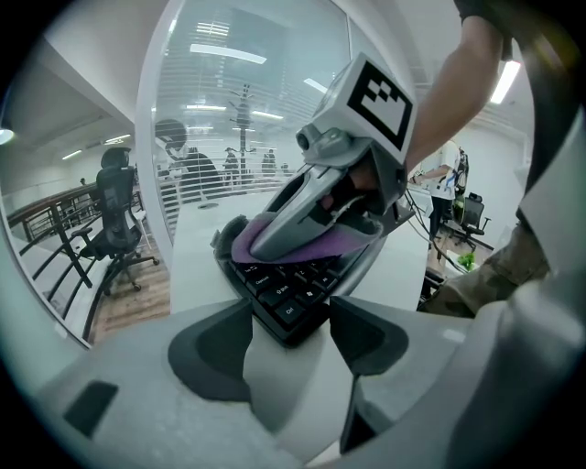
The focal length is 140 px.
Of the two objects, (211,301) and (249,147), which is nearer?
(211,301)

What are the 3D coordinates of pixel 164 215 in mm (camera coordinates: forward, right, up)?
(394, -468, 60)

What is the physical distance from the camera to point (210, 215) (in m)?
0.33

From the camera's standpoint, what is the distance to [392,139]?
0.291 feet

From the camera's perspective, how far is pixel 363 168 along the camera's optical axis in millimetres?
106

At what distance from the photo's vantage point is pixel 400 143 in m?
0.09

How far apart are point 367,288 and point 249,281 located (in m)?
0.14

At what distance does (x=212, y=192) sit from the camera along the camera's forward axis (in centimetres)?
49.4

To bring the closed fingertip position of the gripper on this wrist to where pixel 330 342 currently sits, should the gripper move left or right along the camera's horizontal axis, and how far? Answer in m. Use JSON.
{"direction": "right", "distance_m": 0.023}

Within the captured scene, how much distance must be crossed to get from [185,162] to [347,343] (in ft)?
2.01

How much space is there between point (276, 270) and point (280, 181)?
2.003ft

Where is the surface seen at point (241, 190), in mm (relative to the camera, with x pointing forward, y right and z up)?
(567, -227, 183)

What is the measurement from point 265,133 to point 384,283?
26.50 inches

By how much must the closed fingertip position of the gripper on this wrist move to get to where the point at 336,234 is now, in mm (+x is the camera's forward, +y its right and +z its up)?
(21, 34, 52)

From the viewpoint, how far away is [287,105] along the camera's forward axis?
0.53 meters

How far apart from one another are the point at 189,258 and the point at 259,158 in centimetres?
53.4

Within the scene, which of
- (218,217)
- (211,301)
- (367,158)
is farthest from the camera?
(218,217)

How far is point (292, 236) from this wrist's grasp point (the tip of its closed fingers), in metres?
0.05

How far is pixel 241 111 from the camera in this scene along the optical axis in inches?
16.98

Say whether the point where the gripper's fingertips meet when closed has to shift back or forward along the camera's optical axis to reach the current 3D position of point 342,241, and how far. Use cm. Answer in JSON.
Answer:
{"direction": "forward", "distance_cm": 2.3}

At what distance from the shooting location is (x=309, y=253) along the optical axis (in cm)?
13.8

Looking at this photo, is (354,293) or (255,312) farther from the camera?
(354,293)

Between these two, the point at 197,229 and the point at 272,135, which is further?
the point at 272,135

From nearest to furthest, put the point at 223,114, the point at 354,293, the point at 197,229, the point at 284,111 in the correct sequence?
1. the point at 354,293
2. the point at 197,229
3. the point at 223,114
4. the point at 284,111

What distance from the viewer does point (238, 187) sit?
1.819 ft

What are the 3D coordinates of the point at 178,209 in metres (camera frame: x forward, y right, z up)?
(0.424, -0.428, 0.085)

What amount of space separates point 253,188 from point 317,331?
1.985 feet
